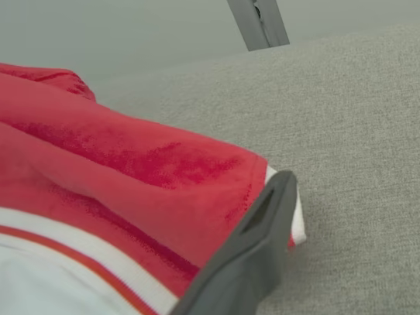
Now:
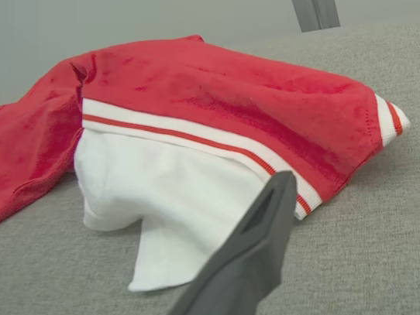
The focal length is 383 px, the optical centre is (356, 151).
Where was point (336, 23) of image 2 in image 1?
[284, 38]
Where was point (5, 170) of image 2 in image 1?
out of view
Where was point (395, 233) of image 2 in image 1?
out of view
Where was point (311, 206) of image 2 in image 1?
out of view
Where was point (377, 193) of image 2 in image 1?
[279, 307]
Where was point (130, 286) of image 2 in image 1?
out of view
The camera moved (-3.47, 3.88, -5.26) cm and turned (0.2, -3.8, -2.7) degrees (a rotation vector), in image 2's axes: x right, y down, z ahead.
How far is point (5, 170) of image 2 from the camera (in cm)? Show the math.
In image 1: out of view, so can't triangulate
Estimated depth ≈ 28.2 cm
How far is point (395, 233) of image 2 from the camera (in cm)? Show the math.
In image 1: out of view, so can't triangulate
Estimated depth ≈ 18.6 cm
